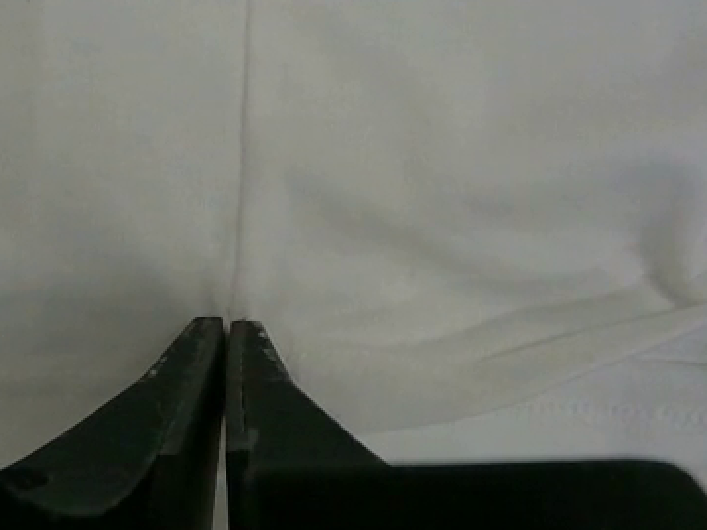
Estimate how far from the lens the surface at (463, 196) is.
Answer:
Approximately 15.8 centimetres
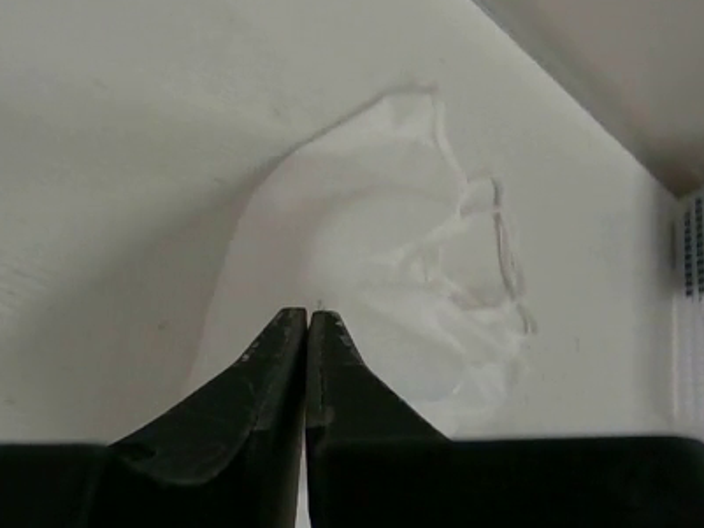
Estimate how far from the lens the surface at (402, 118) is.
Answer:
Approximately 48.6 centimetres
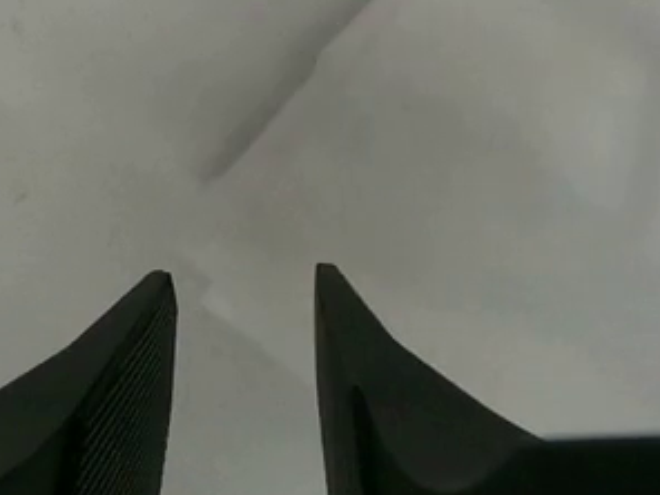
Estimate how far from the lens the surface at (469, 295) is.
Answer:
Approximately 20.8 centimetres
